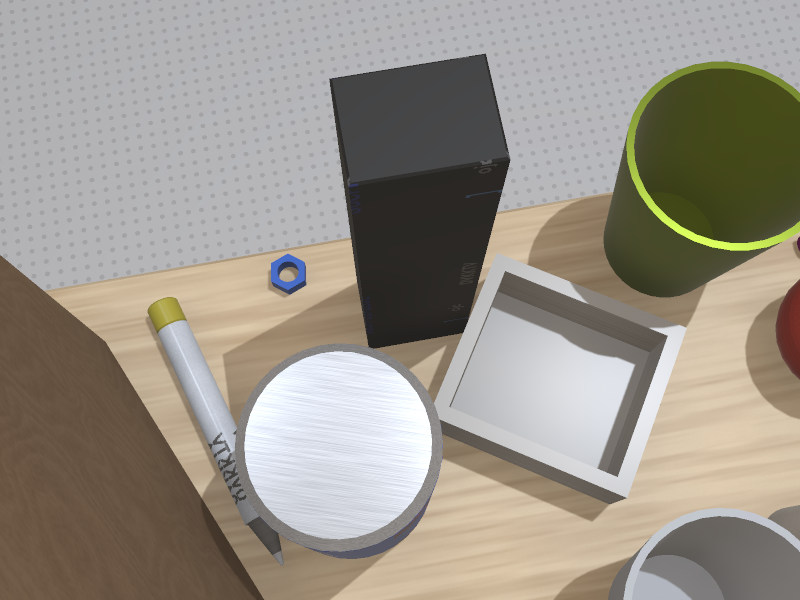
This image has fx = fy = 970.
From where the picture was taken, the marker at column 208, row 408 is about 17.3 in away.
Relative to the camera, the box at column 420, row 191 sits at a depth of 11.2 in.
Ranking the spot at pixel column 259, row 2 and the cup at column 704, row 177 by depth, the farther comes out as the spot at pixel column 259, row 2.
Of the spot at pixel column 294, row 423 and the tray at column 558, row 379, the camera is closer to the spot at pixel column 294, row 423.
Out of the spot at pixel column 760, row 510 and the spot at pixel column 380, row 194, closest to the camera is the spot at pixel column 380, row 194.
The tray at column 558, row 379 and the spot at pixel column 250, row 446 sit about 6.8 in from each other.
